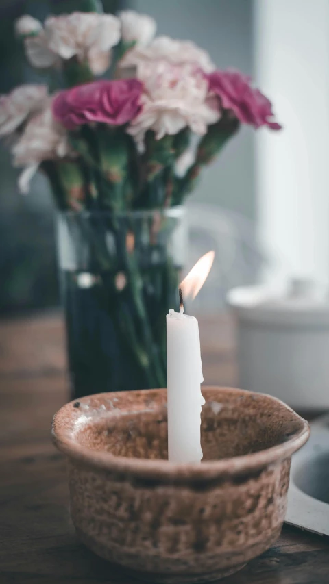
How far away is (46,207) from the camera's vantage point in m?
2.91

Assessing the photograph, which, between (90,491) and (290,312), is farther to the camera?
(290,312)

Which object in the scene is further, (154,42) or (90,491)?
(154,42)

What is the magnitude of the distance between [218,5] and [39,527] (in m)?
3.14

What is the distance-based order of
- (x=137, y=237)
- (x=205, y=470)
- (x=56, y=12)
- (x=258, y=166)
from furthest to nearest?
(x=258, y=166)
(x=56, y=12)
(x=137, y=237)
(x=205, y=470)

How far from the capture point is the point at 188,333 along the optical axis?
1.13ft

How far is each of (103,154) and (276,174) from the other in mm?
2979

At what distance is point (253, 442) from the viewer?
0.41 m

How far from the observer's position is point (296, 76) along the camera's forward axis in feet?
11.1

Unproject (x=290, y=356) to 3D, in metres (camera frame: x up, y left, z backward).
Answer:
(-0.08, -0.15, -0.69)

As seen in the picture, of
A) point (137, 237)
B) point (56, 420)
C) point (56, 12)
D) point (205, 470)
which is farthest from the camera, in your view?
point (56, 12)

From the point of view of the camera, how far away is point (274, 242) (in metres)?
3.52

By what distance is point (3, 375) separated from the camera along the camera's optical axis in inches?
37.9

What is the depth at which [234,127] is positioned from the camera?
646mm

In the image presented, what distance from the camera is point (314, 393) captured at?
692 millimetres

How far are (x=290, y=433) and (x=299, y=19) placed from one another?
3463mm

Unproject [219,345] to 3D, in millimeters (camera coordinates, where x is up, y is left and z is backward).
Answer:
(-102, -105, -1100)

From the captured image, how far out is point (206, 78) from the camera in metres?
0.62

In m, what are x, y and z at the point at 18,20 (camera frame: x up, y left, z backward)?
(0.31, 0.17, -0.66)

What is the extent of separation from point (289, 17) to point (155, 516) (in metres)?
3.51

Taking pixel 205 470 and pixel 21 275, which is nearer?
pixel 205 470

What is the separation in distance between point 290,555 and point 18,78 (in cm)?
278

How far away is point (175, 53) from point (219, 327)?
2.37ft
